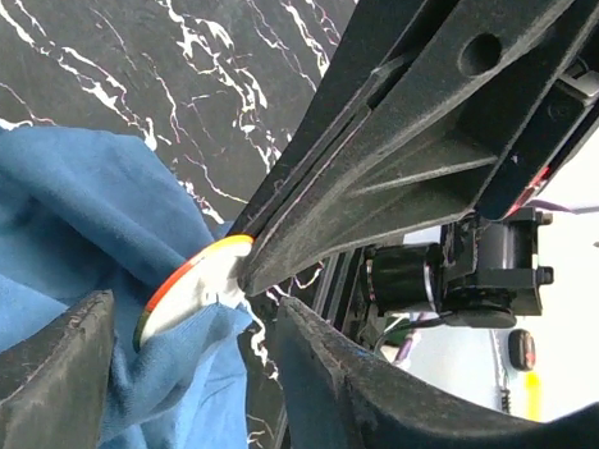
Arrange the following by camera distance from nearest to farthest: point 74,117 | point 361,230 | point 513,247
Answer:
1. point 361,230
2. point 74,117
3. point 513,247

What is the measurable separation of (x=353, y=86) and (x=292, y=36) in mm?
360

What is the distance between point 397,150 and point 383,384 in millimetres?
81

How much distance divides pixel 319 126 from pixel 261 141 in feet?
0.924

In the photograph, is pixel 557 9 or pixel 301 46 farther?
pixel 301 46

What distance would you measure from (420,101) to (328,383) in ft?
0.236

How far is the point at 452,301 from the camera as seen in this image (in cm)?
46.5

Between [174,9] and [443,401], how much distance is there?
33.4cm

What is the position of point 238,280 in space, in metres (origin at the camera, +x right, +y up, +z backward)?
(-0.017, -0.015, -0.151)

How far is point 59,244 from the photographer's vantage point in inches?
8.53

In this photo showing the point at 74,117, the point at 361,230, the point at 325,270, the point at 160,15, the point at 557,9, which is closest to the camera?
the point at 557,9

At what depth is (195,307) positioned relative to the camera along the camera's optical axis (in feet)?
0.473

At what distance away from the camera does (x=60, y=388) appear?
86 mm

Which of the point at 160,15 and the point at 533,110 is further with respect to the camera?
the point at 160,15

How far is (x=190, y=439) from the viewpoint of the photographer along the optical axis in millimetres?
314

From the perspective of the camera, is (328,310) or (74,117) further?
(328,310)

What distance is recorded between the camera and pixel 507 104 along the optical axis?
0.155m

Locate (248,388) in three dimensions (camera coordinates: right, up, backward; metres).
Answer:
(-0.035, -0.111, -0.371)

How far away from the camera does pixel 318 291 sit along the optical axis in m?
0.461

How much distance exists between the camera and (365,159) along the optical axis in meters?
0.139

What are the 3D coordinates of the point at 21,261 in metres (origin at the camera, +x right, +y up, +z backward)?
(-0.111, -0.015, -0.206)

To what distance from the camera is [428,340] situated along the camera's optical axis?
2.124 ft

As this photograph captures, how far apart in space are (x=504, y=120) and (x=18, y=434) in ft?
0.457
